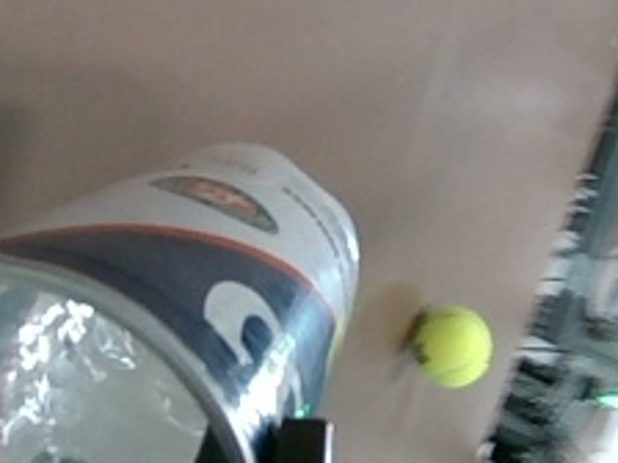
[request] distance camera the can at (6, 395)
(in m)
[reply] 0.207
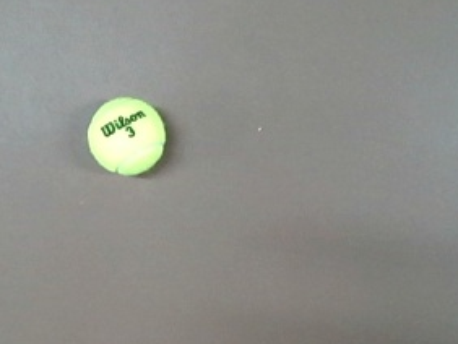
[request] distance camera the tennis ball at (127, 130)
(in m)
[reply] 0.538
